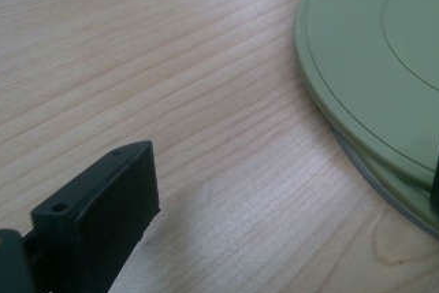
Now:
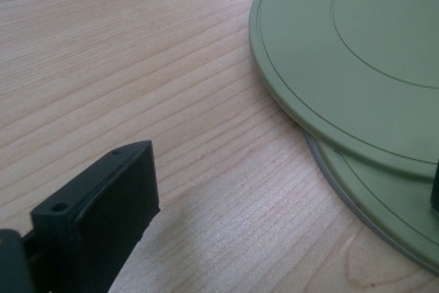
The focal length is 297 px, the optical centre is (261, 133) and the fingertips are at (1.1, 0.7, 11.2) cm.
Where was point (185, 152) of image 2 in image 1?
[210, 135]
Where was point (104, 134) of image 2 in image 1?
[128, 118]
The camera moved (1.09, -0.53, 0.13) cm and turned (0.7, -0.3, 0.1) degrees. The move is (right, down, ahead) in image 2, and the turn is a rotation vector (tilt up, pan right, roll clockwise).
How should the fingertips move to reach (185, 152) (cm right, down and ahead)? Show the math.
Same point in image 1: (210, 135)
Lens distortion: small
Corrected for the turn = (210, 135) rotated by (-0.7, 0.3, -0.1) degrees = (212, 139)
Shift in x = 212 − 185 = 27 px
Pixels from centre = 212 − 261 = -49 px
Depth = (focal length × move right − pixels from centre × move ahead) / shift = (297 × 1.09 − (-49) × 0.13) / 27 = (323.73 − (-6.37)) / 27 = 330.1 / 27 = 12.2 cm
Right of the camera = (x − centre x) × depth / focal length = (185 − 261) × 12.2 / 297 = -3.1 cm
Down from the camera = (y − centre y) × depth / focal length = (152 − 133) × 12.2 / 297 = 0.8 cm
Offset = (right, down, depth) − fingertips = (-3.1, 0.8, 12.2) − (1.1, 0.7, 11.2) = (-4.2, 0.1, 1.0) cm
Between the fingers? maybe
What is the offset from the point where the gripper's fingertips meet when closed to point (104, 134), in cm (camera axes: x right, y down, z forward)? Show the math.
Same point in image 1: (128, 118)
Lens distortion: small
Corrected for the turn = (128, 118) rotated by (-0.7, 0.3, -0.1) degrees = (130, 122)
Shift in x = 130 − 104 = 26 px
Pixels from centre = 130 − 261 = -131 px
Depth = (focal length × move right − pixels from centre × move ahead) / shift = (297 × 1.09 − (-131) × 0.13) / 26 = (323.73 − (-17.03)) / 26 = 340.76 / 26 = 13.1 cm
Right of the camera = (x − centre x) × depth / focal length = (104 − 261) × 13.1 / 297 = -6.9 cm
Down from the camera = (y − centre y) × depth / focal length = (134 − 133) × 13.1 / 297 = 0.0 cm
Offset = (right, down, depth) − fingertips = (-6.9, 0.0, 13.1) − (1.1, 0.7, 11.2) = (-8.0, -0.7, 1.9) cm
Between the fingers? no
